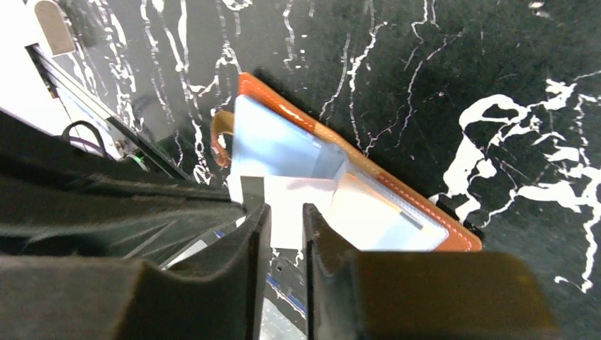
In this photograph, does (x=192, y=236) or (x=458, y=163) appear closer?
(x=458, y=163)

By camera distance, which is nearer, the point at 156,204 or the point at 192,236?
the point at 156,204

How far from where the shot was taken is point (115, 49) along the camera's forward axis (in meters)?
0.296

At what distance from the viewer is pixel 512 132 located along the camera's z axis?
0.368ft

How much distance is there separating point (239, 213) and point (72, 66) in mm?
400

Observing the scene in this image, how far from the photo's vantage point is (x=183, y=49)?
0.722 feet

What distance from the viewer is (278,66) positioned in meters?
0.170

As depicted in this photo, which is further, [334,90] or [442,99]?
[334,90]

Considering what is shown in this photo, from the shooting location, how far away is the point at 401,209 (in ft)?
0.512

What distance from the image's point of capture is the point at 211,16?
7.23 inches

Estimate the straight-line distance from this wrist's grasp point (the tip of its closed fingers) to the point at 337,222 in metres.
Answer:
0.054

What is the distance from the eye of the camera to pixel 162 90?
0.903ft

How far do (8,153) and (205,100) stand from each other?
0.137 m

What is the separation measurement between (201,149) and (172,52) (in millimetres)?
89

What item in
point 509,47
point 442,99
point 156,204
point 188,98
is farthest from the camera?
point 188,98

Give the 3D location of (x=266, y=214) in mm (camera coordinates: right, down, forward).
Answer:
(-15, 17, 131)

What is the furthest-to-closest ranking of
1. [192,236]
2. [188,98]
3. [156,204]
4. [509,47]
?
[188,98]
[192,236]
[156,204]
[509,47]

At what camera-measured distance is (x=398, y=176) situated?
156 mm

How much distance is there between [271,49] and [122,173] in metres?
0.098

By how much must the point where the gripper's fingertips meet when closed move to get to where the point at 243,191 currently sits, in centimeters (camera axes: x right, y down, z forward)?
(-2.2, -0.8, 1.1)

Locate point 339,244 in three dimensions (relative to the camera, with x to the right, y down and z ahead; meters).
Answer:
(0.011, 0.021, 0.090)

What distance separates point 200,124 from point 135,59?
0.093m

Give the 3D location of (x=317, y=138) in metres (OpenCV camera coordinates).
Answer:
(0.009, -0.019, 0.168)

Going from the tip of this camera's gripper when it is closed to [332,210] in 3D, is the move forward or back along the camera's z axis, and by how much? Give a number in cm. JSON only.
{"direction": "forward", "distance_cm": 3.9}

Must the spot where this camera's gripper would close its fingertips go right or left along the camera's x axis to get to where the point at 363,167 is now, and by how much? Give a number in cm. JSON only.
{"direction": "right", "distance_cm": 4.1}

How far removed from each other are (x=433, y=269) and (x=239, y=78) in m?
0.187

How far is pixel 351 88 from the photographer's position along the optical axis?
0.481 ft
